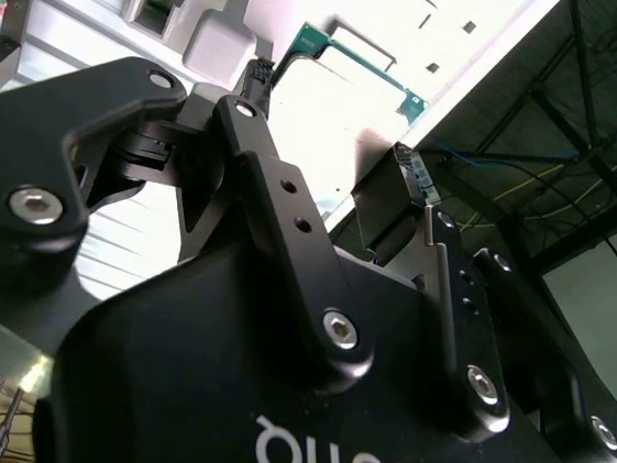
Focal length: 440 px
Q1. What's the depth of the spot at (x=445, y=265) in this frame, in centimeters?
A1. 10.5 cm

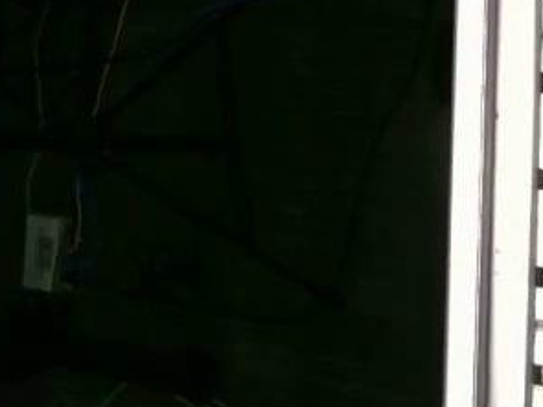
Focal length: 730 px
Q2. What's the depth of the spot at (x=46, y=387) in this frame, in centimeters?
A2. 139.2 cm

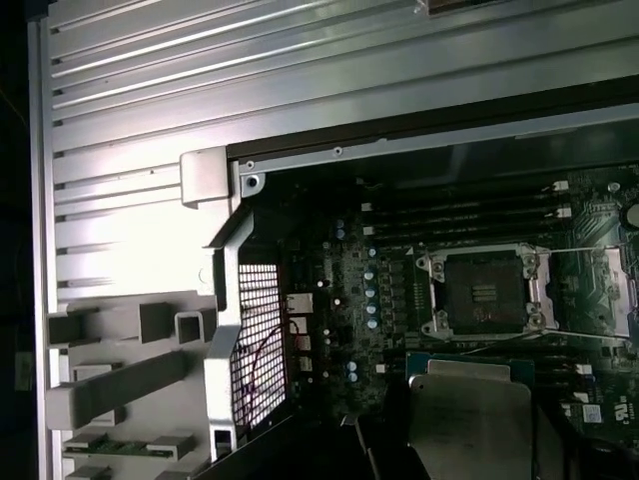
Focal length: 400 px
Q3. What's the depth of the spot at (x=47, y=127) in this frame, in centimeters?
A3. 46.9 cm

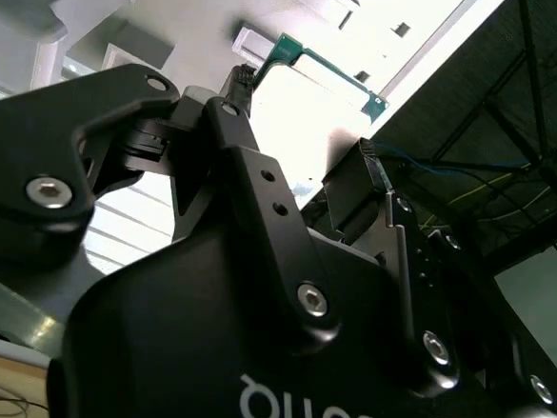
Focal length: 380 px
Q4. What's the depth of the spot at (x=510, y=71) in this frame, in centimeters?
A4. 108.8 cm

